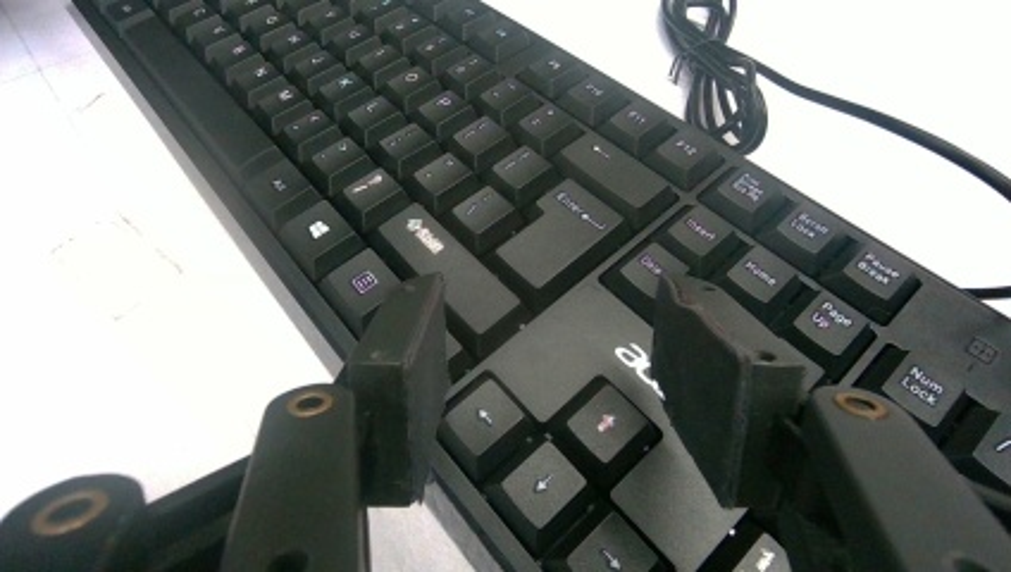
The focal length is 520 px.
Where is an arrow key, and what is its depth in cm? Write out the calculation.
Location: (540, 458)
Edge pixels: (515, 465), (569, 528)
Size in pixels = sqrt((569 - 515)**2 + (528 - 465)**2) = 83 px
Actual size ~ 1.6 cm
Depth = focal length * actual size / size in pixels = 520 * 1.6 / 83 = 10.0 cm
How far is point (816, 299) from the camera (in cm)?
12.7
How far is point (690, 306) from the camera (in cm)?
8.4
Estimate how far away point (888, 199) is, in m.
0.174
